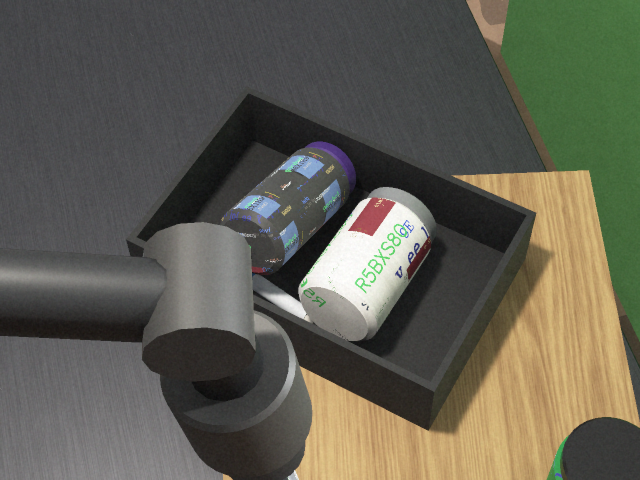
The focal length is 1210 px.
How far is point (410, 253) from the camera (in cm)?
105.5
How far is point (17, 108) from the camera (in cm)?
123.6
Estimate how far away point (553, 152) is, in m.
2.070
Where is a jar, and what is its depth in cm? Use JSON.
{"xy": [368, 264], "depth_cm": 102.7}
